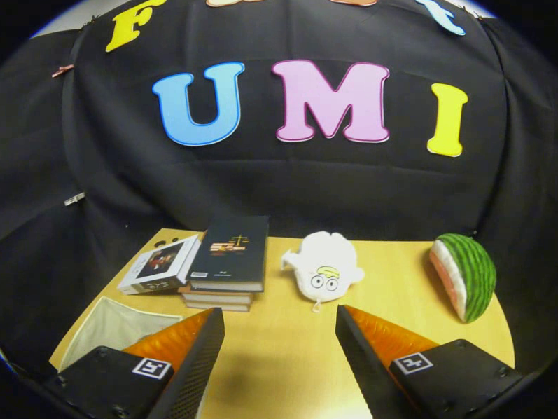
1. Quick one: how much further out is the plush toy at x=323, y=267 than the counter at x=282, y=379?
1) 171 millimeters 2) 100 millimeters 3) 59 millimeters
1
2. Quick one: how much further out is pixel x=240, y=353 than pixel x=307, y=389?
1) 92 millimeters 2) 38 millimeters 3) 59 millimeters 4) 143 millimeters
1
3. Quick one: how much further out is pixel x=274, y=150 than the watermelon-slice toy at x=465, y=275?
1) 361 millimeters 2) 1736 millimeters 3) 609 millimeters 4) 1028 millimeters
1
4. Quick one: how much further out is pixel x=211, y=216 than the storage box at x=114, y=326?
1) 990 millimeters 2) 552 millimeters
2
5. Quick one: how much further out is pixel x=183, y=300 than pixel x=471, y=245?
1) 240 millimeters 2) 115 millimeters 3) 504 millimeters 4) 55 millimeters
2
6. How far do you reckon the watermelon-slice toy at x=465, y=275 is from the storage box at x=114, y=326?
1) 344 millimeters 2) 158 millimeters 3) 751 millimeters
3
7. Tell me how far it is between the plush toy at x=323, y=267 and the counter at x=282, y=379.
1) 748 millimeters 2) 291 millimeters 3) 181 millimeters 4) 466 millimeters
2
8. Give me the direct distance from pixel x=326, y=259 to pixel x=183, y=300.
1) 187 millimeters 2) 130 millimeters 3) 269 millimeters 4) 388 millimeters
4
